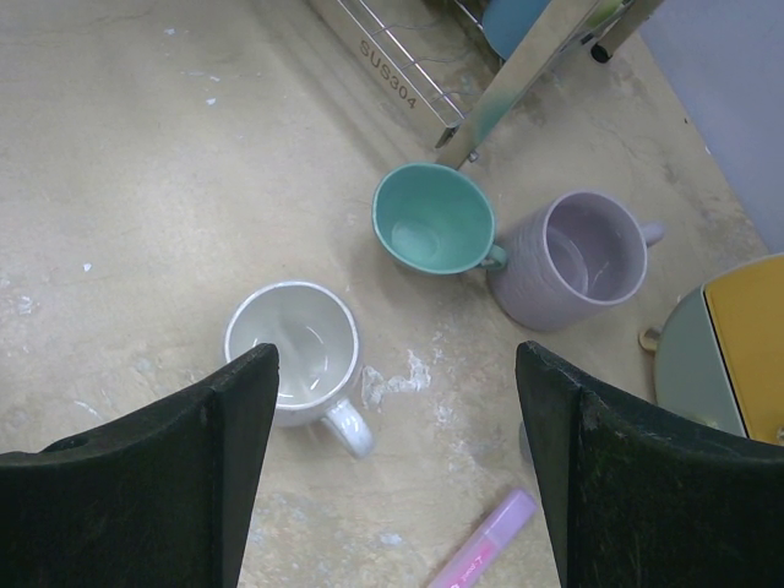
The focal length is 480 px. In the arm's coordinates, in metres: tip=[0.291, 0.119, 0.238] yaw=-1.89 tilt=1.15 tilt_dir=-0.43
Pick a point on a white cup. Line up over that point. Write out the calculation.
White cup: pixel (300, 317)
Spot straight below the gripper: (340, 384)
Offset right in the image ≈ -0.024 m
Offset up in the image ≈ 0.050 m
Image right, in the arm's axes = (cos(yaw), sin(yaw)) = (cos(-1.89), sin(-1.89)) = (-0.314, -0.949)
Image up, in the arm's axes = (-sin(yaw), cos(yaw)) = (0.949, -0.314)
Move = offset right · image right + offset up · image up = -0.024 · (-0.314, -0.949) + 0.050 · (0.949, -0.314) = (0.055, 0.007) m
Goal = tip + move = (0.291, 0.119) + (0.055, 0.007) = (0.346, 0.126) m
Distance to move = √(0.055² + 0.007²) = 0.055 m
Lined up to begin with (within 0.02 m)? 0.055 ≥ 0.02, so no
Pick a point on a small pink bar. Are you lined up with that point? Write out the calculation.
Small pink bar: pixel (510, 517)
Spot straight below the gripper: (340, 384)
Offset right in the image ≈ 0.138 m
Offset up in the image ≈ -0.093 m
Image right, in the arm's axes = (cos(yaw), sin(yaw)) = (cos(-1.89), sin(-1.89)) = (-0.314, -0.949)
Image up, in the arm's axes = (-sin(yaw), cos(yaw)) = (0.949, -0.314)
Move = offset right · image right + offset up · image up = 0.138 · (-0.314, -0.949) + (-0.093) · (0.949, -0.314) = (-0.132, -0.102) m
Goal = tip + move = (0.291, 0.119) + (-0.132, -0.102) = (0.159, 0.017) m
Distance to move = √((-0.132)² + (-0.102)²) = 0.167 m
Lined up (within 0.02 m)? 0.167 ≥ 0.02, so no
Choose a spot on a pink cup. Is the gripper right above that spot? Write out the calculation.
Pink cup: pixel (578, 254)
Spot straight below the gripper: (340, 384)
Offset right in the image ≈ 0.217 m
Offset up in the image ≈ 0.122 m
Image right, in the arm's axes = (cos(yaw), sin(yaw)) = (cos(-1.89), sin(-1.89)) = (-0.314, -0.949)
Image up, in the arm's axes = (-sin(yaw), cos(yaw)) = (0.949, -0.314)
Move = offset right · image right + offset up · image up = 0.217 · (-0.314, -0.949) + 0.122 · (0.949, -0.314) = (0.048, -0.244) m
Goal = tip + move = (0.291, 0.119) + (0.048, -0.244) = (0.339, -0.125) m
Distance to move = √(0.048² + (-0.244)²) = 0.249 m
Lined up (within 0.02 m)? 0.249 ≥ 0.02, so no
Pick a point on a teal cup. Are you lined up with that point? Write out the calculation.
Teal cup: pixel (434, 219)
Spot straight below the gripper: (340, 384)
Offset right in the image ≈ 0.082 m
Offset up in the image ≈ 0.142 m
Image right, in the arm's axes = (cos(yaw), sin(yaw)) = (cos(-1.89), sin(-1.89)) = (-0.314, -0.949)
Image up, in the arm's axes = (-sin(yaw), cos(yaw)) = (0.949, -0.314)
Move = offset right · image right + offset up · image up = 0.082 · (-0.314, -0.949) + 0.142 · (0.949, -0.314) = (0.109, -0.122) m
Goal = tip + move = (0.291, 0.119) + (0.109, -0.122) = (0.400, -0.003) m
Distance to move = √(0.109² + (-0.122)²) = 0.164 m
Lined up (within 0.02 m)? 0.164 ≥ 0.02, so no
